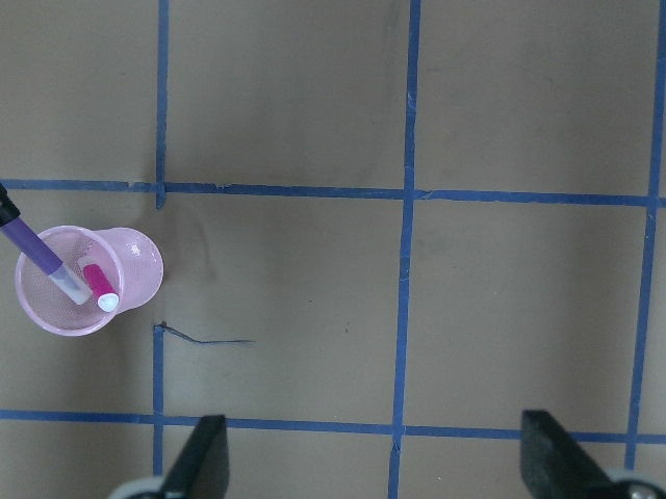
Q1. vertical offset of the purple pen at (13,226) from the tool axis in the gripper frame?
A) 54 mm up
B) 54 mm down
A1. A

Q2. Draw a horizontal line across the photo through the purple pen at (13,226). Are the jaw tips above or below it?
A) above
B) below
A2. B

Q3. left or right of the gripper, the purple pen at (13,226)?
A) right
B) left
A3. B

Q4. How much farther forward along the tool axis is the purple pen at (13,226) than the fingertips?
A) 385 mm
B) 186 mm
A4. B

